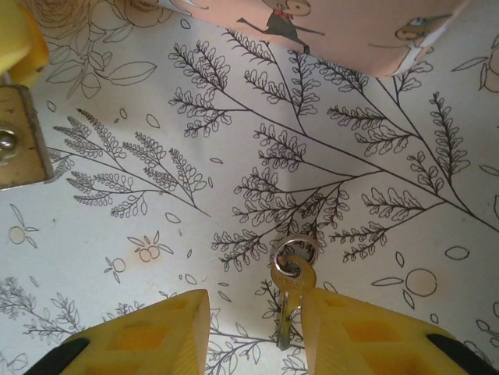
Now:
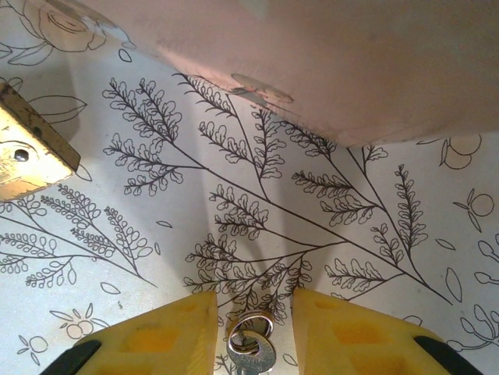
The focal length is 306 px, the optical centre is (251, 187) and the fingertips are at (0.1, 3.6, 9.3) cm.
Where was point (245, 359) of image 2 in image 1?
[288, 283]
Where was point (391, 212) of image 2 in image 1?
[427, 140]
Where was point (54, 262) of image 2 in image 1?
[131, 196]
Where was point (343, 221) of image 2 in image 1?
[378, 151]
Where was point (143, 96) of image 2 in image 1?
[199, 54]
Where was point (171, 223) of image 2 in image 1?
[222, 159]
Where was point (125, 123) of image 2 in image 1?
[185, 78]
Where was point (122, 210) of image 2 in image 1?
[183, 150]
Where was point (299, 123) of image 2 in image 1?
[331, 61]
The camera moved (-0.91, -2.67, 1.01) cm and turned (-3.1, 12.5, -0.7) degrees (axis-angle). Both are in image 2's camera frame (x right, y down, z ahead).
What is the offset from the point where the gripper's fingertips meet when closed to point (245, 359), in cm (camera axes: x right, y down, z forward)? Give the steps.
Match in image 1: (288, 283)
Lens distortion: small
With the camera's turn undone = (288, 283) rotated by (3.1, -12.5, 0.7) degrees = (220, 265)
Parallax in y = 265 − 359 = -94 px
Pixels from centre = 265 − 187 = 78 px
Depth = (focal length × move down − pixels from centre × move ahead) / parallax = (306 × (-2.67) − 78 × 1.01) / (-94) = (-817.02 − 78.78) / (-94) = -895.8 / (-94) = 9.5 cm
Right of the camera = (x − centre x) × depth / focal length = (245 − 251) × 9.5 / 306 = -0.2 cm
Down from the camera = (y − centre y) × depth / focal length = (359 − 187) × 9.5 / 306 = 5.3 cm
Offset = (right, down, depth) − fingertips = (-0.2, 5.3, 9.5) − (0.1, 3.6, 9.3) = (-0.3, 1.7, 0.2) cm
Would the fingertips close on that exact spot? maybe
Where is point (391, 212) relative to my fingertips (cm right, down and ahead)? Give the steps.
Match in image 1: (427, 140)
Lens distortion: small
With the camera's turn undone = (427, 140) rotated by (3.1, -12.5, 0.7) degrees = (349, 130)
Parallax in y = 130 − 212 = -82 px
Pixels from centre = 130 − 187 = -57 px
Depth = (focal length × move down − pixels from centre × move ahead) / parallax = (306 × (-2.67) − (-57) × 1.01) / (-82) = (-817.02 − (-57.57)) / (-82) = -759.45 / (-82) = 9.3 cm
Right of the camera = (x − centre x) × depth / focal length = (391 − 251) × 9.3 / 306 = 4.3 cm
Down from the camera = (y − centre y) × depth / focal length = (212 − 187) × 9.3 / 306 = 0.8 cm
Offset = (right, down, depth) − fingertips = (4.3, 0.8, 9.3) − (0.1, 3.6, 9.3) = (4.2, -2.8, 0.0) cm
Would the fingertips close on that exact spot? no
